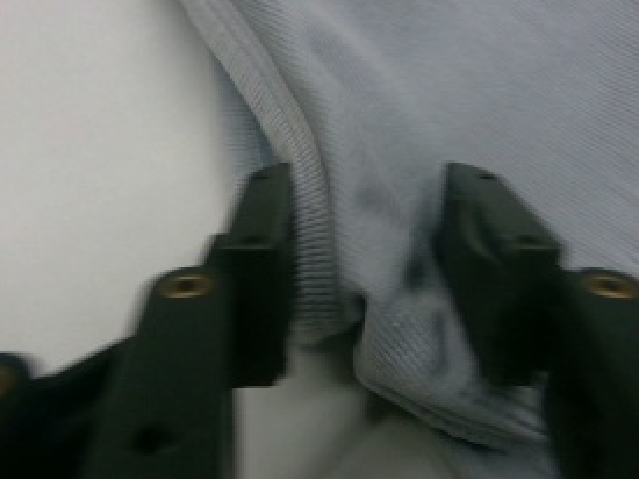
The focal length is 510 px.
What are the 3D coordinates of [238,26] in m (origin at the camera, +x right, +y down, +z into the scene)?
(-0.019, -0.049, 0.116)

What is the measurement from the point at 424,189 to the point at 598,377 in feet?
0.180

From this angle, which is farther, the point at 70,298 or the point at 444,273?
the point at 70,298

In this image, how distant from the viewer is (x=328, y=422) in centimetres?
10.1

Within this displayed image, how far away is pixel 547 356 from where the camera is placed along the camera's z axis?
0.075 m

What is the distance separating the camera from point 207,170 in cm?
12.6

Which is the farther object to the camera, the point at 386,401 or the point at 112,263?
the point at 112,263

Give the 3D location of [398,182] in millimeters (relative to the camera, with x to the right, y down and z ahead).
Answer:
(17, -12, 105)

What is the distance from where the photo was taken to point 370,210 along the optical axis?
9.9cm

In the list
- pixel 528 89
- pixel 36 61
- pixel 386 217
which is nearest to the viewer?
pixel 386 217

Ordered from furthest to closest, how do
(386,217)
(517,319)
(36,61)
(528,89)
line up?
(36,61), (528,89), (386,217), (517,319)

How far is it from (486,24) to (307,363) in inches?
4.24

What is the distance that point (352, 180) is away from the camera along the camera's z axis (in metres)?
0.099

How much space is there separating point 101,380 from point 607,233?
0.100 m

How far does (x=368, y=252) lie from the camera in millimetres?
95

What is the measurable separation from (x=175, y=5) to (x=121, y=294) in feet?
0.321

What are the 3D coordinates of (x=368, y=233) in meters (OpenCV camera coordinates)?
(0.009, -0.001, 0.097)

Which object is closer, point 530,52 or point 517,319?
point 517,319

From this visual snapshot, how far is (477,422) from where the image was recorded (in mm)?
84

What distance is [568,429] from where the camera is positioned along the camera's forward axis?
0.217 feet

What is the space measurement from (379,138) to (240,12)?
0.046 meters

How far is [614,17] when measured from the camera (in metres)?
0.145

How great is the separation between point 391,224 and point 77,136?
91 mm
